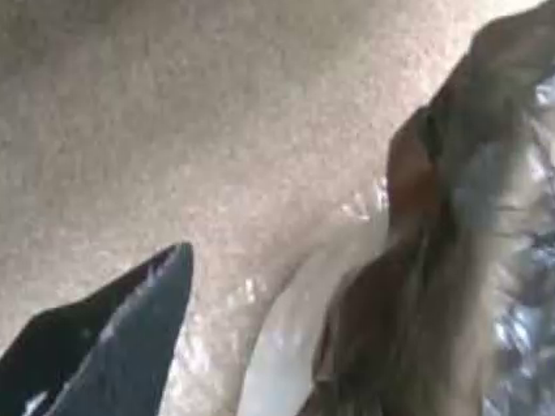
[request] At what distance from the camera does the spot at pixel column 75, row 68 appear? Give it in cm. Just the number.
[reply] 32.4
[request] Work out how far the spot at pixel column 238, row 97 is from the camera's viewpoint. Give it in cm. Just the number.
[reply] 35.0
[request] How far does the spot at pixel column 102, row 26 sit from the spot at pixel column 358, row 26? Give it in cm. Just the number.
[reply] 14.3
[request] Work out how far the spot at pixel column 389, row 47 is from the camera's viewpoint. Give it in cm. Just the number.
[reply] 38.7
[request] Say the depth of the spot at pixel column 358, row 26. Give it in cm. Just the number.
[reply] 38.0
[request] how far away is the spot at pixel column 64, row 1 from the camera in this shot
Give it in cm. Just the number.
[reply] 32.5
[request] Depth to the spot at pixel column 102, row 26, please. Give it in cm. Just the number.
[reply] 33.0
